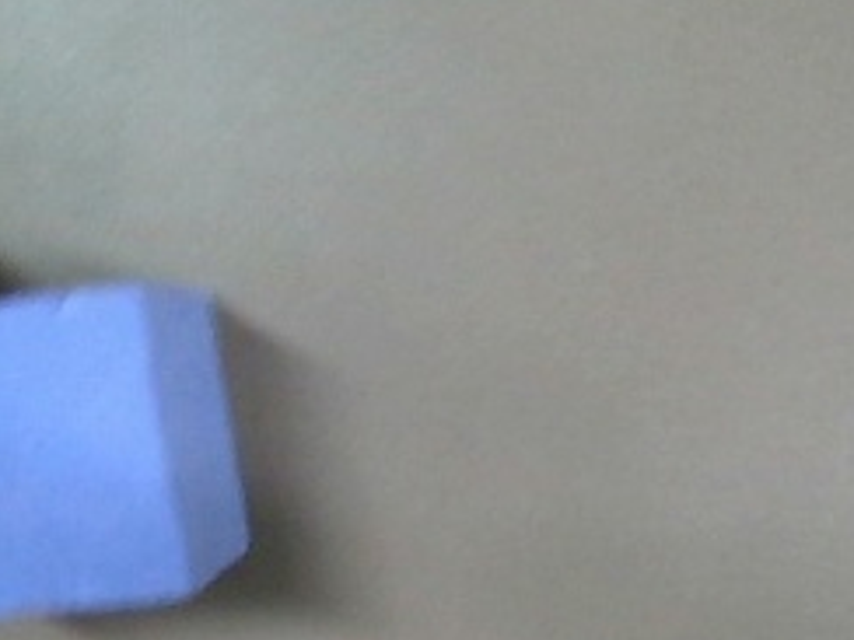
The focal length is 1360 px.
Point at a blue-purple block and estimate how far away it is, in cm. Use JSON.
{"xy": [36, 438], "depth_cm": 25.4}
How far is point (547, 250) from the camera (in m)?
0.313
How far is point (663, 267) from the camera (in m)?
0.315
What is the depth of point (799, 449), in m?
0.322
